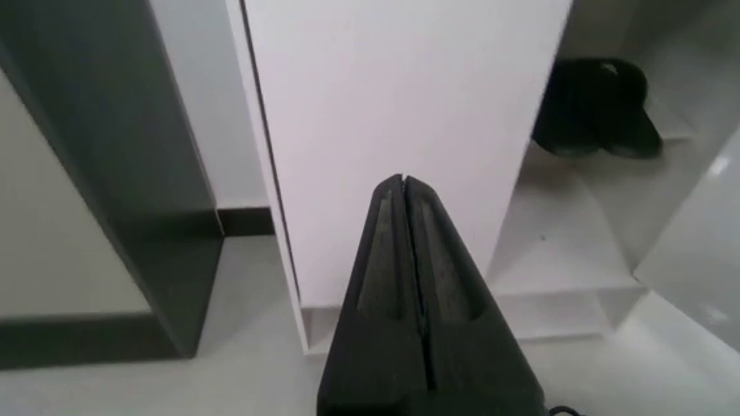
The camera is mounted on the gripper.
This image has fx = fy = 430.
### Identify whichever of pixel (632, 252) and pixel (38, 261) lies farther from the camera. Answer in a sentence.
Between pixel (632, 252) and pixel (38, 261), the object deeper in the scene is pixel (632, 252).

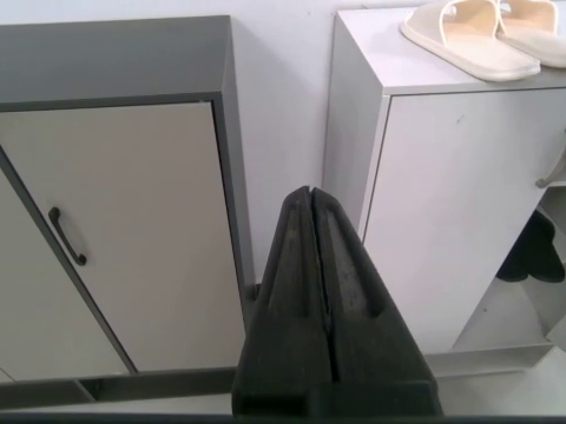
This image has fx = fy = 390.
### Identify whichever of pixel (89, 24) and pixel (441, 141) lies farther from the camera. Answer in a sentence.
Between pixel (89, 24) and pixel (441, 141), the object deeper in the scene is pixel (89, 24).

